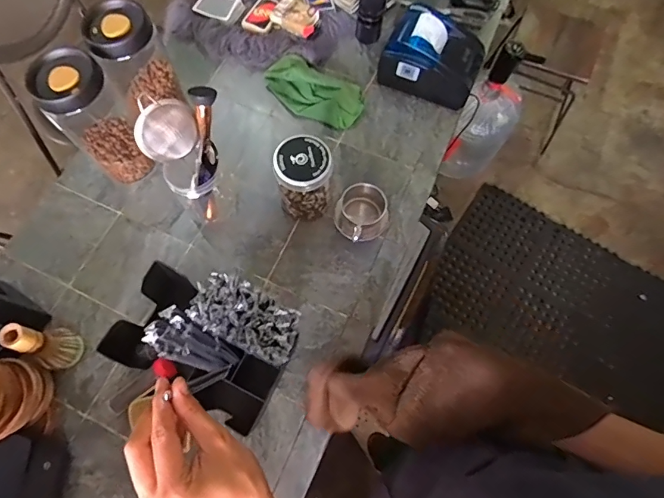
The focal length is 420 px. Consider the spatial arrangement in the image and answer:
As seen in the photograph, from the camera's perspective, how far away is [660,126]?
2.101m

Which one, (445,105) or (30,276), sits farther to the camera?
(445,105)

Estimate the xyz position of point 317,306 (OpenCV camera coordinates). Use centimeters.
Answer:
(-2.4, 9.3, 68.4)

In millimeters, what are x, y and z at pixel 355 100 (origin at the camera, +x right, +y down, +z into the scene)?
(44, -285, 794)

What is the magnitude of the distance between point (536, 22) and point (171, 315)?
1994mm

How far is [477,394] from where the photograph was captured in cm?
49.9

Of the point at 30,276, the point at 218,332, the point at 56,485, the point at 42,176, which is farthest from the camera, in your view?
the point at 42,176

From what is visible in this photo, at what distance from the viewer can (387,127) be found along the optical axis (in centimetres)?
80.4

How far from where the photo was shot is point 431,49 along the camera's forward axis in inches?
29.29

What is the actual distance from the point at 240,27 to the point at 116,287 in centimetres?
59.3

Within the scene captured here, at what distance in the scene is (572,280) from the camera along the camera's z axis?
5.886ft

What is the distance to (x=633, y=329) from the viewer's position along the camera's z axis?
5.707ft

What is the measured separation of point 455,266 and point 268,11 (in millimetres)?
1248

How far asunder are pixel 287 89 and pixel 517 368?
2.060 ft

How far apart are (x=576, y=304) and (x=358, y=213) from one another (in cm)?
141.9

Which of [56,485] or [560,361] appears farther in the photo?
[560,361]

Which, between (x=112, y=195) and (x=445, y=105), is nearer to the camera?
(x=112, y=195)

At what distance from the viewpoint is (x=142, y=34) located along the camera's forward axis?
0.612m

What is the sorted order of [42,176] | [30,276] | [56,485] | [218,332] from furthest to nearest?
[42,176] → [30,276] → [56,485] → [218,332]

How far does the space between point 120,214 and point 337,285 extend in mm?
413

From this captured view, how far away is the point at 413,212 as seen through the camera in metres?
0.743

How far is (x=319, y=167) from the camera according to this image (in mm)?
620

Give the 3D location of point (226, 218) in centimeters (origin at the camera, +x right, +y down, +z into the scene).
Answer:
(-18.9, -5.5, 73.6)
